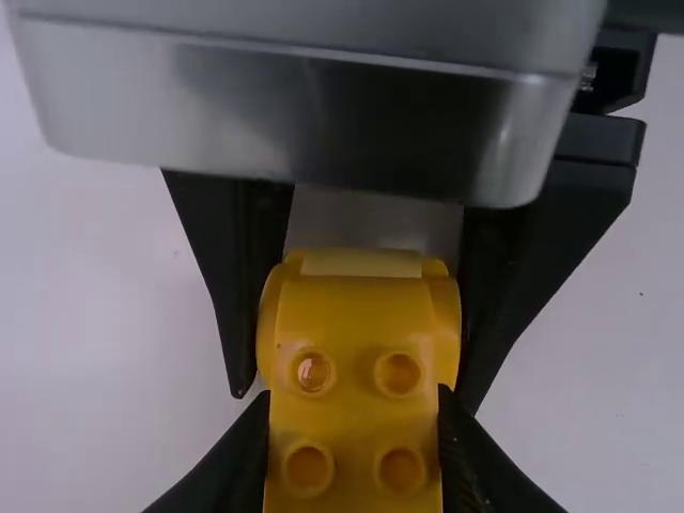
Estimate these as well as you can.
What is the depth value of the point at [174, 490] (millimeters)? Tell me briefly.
The scene depth at the point at [174, 490] is 56 mm.
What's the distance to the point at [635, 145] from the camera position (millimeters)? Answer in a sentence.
The image puts the point at [635, 145] at a depth of 74 mm.
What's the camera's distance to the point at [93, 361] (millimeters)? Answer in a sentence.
In camera coordinates, the point at [93, 361] has a depth of 136 mm.
